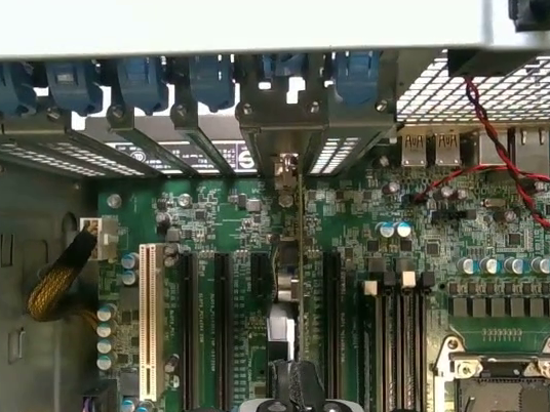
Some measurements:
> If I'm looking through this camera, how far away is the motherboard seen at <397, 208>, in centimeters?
23.3 cm
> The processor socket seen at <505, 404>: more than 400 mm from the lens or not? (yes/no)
no
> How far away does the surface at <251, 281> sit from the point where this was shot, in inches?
8.9 in
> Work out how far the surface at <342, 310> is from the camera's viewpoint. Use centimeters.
22.9 cm
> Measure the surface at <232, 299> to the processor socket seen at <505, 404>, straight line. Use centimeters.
16.3 cm
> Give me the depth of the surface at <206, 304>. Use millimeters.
230 mm
